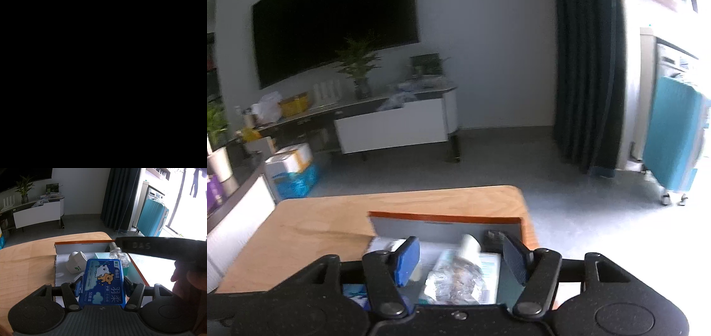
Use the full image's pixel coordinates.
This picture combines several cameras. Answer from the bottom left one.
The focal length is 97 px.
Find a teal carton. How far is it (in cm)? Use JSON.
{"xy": [103, 255], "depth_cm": 27.0}
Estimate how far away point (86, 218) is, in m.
1.51
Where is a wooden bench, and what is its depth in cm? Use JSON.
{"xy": [25, 261], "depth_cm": 24.9}
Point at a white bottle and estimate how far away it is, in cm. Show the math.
Pixel: (75, 263)
Opposite edges: (73, 273), (79, 251)
Size in the image = sqrt((79 - 73)**2 + (273 - 251)**2) = 23 px
Real size ~ 6.1 cm
Depth = focal length * real size / size in the image = 97 * 6.1 / 23 = 25.7 cm
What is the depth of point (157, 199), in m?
1.32
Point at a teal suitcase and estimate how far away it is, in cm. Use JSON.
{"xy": [152, 218], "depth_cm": 110.3}
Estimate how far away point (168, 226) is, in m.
2.10
